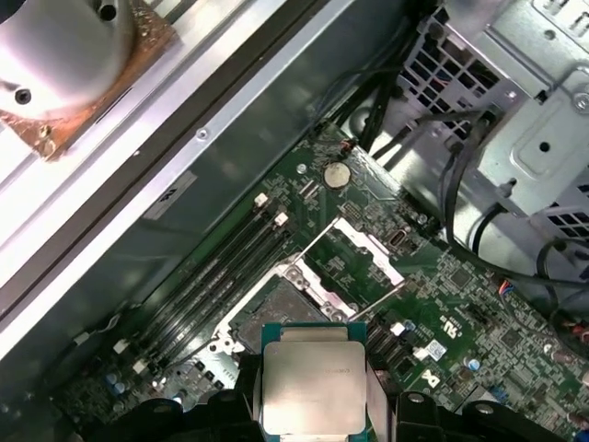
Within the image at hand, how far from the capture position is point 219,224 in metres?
0.28

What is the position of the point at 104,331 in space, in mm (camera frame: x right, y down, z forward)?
(-135, 77, 260)

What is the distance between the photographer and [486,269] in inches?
10.84

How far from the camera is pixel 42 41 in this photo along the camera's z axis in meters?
0.24

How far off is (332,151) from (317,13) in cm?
15.3

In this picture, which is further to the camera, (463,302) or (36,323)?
(463,302)

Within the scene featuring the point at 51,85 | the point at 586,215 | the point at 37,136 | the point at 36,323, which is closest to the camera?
the point at 36,323

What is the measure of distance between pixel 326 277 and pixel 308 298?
0.02m

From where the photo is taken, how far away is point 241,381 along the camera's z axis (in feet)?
0.42

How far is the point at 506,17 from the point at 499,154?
0.08m

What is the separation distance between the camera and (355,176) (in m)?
0.28

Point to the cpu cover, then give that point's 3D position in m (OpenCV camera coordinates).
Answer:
(354, 253), at (0.048, 0.022, 0.281)

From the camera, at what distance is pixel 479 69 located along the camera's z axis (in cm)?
22.0

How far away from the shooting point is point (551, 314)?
0.876ft

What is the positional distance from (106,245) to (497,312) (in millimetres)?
272

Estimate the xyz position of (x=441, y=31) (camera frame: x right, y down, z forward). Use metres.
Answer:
(0.089, -0.116, 0.217)

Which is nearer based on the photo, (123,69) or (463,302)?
(463,302)

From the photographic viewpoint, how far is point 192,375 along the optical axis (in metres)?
0.27
